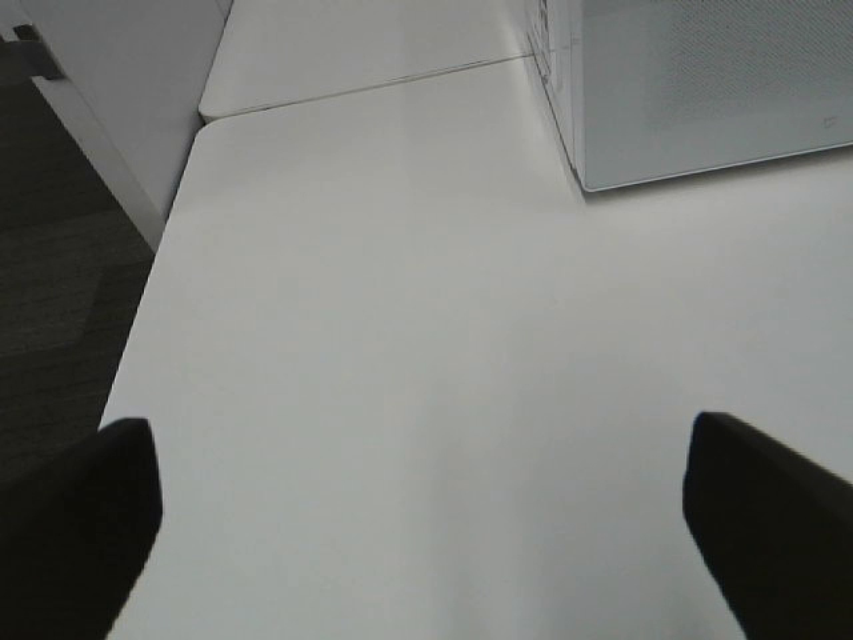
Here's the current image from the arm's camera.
**Looking down from my wrist, is the microwave @ (664,87) off to my left?**
No.

**What's the camera's distance to the microwave @ (664,87)? Answer in m. Roughly is fine.**
About 0.45 m.

**End effector frame, image vertical: up or down toward the microwave @ (664,87)?**
Up.

